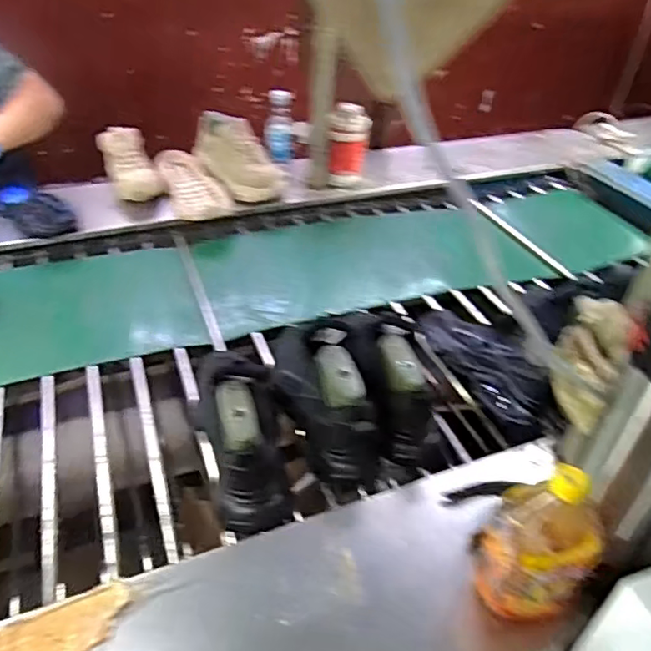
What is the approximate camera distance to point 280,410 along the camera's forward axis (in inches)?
35.90

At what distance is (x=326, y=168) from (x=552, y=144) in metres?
0.937

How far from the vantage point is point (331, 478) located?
2.595 feet

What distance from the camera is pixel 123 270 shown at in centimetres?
127.0

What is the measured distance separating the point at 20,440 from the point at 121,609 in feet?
2.706

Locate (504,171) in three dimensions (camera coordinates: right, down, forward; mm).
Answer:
(565, -486, 1814)

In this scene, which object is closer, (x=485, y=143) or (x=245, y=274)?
(x=245, y=274)

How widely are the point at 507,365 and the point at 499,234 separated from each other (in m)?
0.718

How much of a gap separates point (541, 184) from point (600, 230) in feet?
1.175

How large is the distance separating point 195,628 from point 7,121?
130.1 centimetres

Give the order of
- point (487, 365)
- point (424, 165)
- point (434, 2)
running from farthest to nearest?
point (424, 165) → point (487, 365) → point (434, 2)

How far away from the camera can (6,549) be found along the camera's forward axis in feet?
3.664

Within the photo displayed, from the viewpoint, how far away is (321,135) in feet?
4.877

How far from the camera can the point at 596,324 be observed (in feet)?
2.334

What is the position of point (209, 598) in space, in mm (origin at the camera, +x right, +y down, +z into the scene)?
(-127, 298, 629)

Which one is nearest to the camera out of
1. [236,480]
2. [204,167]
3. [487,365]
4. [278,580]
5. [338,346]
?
[278,580]

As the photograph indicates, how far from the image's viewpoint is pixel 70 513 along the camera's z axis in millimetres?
1202

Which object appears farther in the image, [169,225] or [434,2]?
[169,225]

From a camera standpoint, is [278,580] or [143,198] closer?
[278,580]

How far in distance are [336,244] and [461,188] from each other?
51.7 cm

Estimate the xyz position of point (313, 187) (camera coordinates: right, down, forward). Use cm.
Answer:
(-3.4, -38.6, 160.7)

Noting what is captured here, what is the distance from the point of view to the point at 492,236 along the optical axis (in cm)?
154.8

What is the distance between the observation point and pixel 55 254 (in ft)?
4.286
